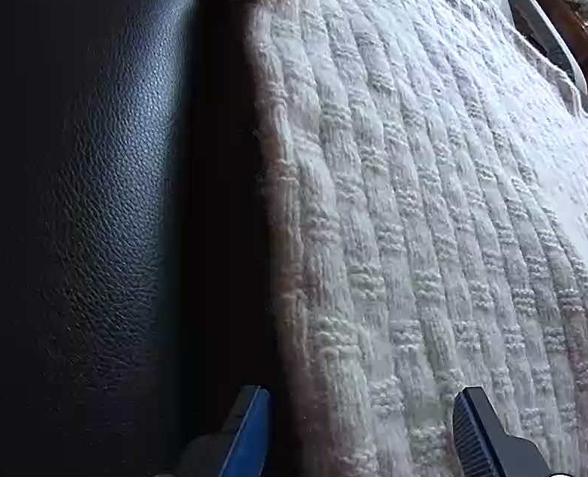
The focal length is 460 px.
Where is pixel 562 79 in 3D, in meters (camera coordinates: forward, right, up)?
(0.478, 0.327, 0.208)

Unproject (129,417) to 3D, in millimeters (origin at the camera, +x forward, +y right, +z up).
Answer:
(114, -47, -48)

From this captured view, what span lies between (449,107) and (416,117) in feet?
0.149

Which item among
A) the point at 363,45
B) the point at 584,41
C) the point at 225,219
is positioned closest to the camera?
the point at 225,219

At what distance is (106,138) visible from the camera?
15.1 cm

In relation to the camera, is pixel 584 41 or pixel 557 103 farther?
pixel 584 41

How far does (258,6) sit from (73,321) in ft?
0.518

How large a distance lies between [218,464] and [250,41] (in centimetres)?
16.1

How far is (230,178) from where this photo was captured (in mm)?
170

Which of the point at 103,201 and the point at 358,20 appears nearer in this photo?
the point at 103,201

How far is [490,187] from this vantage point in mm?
222

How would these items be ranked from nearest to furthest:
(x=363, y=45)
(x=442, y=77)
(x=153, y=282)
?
(x=153, y=282), (x=363, y=45), (x=442, y=77)

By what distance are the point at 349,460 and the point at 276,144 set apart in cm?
10.2

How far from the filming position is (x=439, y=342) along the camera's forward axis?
0.152 meters

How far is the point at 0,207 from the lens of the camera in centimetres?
12.1

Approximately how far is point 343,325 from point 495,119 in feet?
0.746

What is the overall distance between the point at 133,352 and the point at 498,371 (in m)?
0.134

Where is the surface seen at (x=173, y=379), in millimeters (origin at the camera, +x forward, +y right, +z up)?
(127, -36, -40)

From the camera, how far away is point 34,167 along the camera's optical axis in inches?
5.23

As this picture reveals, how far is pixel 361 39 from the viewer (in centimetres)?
23.4

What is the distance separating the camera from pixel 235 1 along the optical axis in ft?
0.665

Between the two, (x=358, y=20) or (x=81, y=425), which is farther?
(x=358, y=20)

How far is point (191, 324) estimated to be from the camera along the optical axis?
0.456 ft
